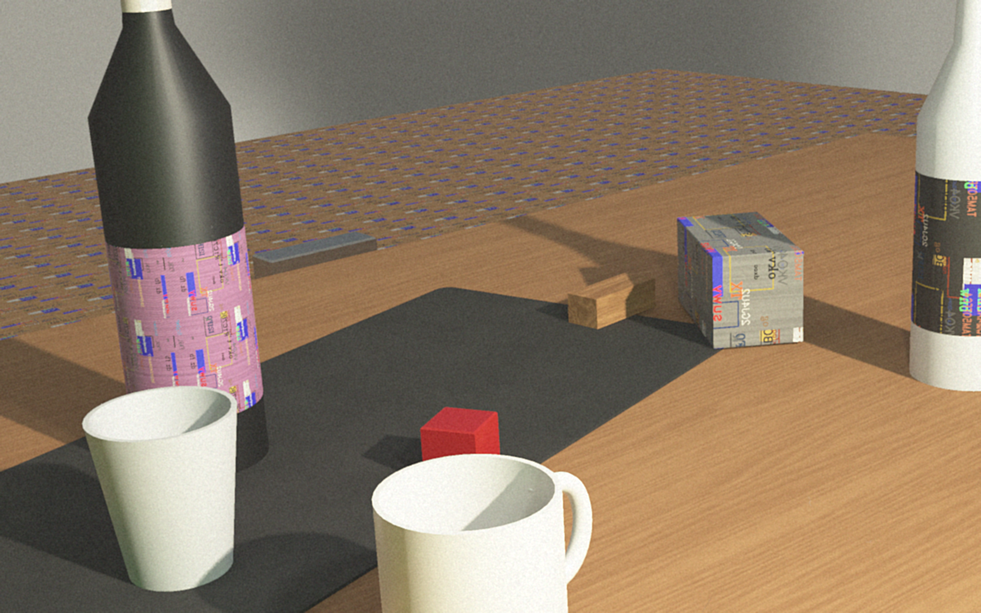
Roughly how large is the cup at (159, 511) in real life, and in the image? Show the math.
Physical size ~ 11.4 cm
Endpoints: (159, 388), (159, 590)
Apparent size = 590 - 388 = 202 px
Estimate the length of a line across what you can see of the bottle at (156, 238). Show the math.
Physical size ~ 8.6 cm
Endpoints: (105, 244), (244, 228)
Apparent size = sqrt((244 - 105)**2 + (244 - 228)**2) = 140 px
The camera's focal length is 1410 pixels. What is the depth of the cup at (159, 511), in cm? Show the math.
Distance = focal length * physical size / apparent size = 1410 * 11.4 / 202 = 79.6 cm
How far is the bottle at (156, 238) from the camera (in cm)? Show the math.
Distance = focal length * physical size / apparent size = 1410 * 8.6 / 140 = 86.6 cm
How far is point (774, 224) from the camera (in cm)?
146.5
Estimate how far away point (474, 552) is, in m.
0.615
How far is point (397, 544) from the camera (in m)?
0.629
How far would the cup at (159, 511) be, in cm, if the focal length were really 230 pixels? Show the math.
Distance = focal length * physical size / apparent size = 230 * 11.4 / 202 = 13.0 cm
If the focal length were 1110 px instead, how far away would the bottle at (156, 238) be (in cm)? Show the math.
Distance = focal length * physical size / apparent size = 1110 * 8.6 / 140 = 68.2 cm
